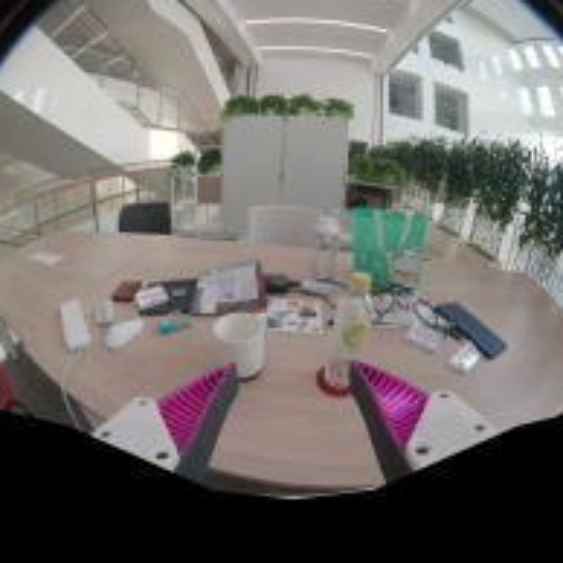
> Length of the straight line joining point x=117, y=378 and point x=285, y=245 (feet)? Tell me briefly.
Estimated: 3.3 feet.
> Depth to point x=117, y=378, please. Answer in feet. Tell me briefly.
Around 1.3 feet.
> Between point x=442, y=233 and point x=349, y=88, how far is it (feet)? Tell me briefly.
18.5 feet or so.
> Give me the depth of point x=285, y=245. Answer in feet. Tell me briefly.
Approximately 4.2 feet.
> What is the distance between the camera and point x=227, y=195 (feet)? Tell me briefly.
That's 10.1 feet.
